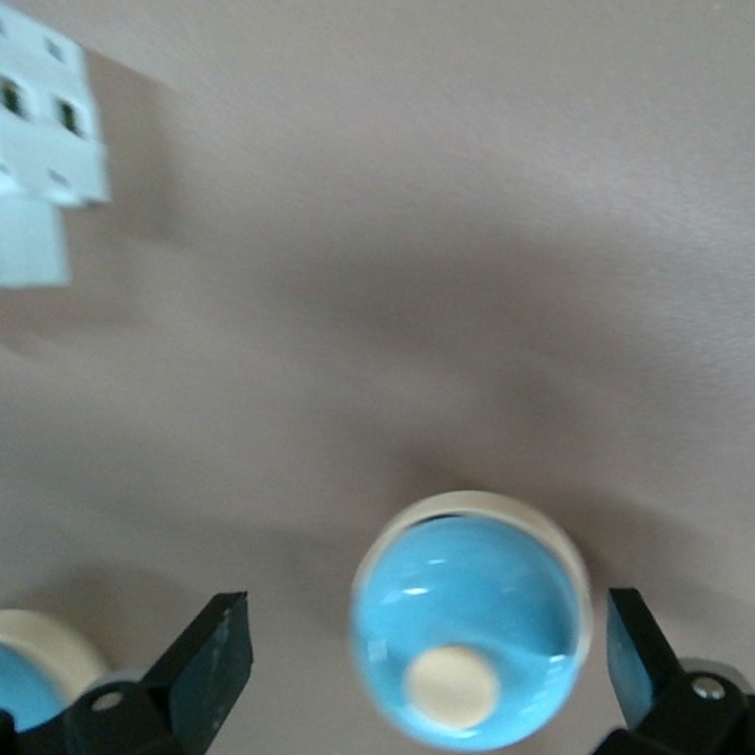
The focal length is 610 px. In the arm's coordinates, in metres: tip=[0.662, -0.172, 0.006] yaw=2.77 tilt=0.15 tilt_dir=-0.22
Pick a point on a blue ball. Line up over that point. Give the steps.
Blue ball: pixel (467, 634)
Where the gripper would land: (427, 601)
Error right in the picture ≈ 0.015 m
Error up in the picture ≈ 0.006 m, ignoring height (the point only appears below the landing spot because of the viewpoint)
Picture right, in the arm's axes = (cos(yaw), sin(yaw)) = (cos(2.77), sin(2.77)) = (-0.932, 0.363)
Picture up, in the arm's axes = (-sin(yaw), cos(yaw)) = (-0.363, -0.932)
Move = error right × picture right + error up × picture up = 0.015 × (-0.932, 0.363) + 0.006 × (-0.363, -0.932) = (-0.016, 0.000) m
New position = tip + move = (0.662, -0.172) + (-0.016, 0.000) = (0.646, -0.172) m
Distance to move = √((-0.016)² + 0.000²) = 0.016 m
Lined up to begin with (within 0.02 m)? 0.016 < 0.02, so yes
